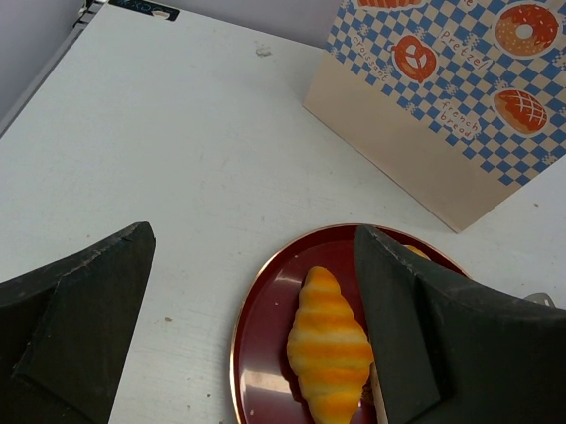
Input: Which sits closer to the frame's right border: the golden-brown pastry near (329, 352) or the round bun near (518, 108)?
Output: The round bun.
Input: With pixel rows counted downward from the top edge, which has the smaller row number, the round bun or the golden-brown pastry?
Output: The round bun.
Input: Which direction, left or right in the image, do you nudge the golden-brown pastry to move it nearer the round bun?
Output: Right.
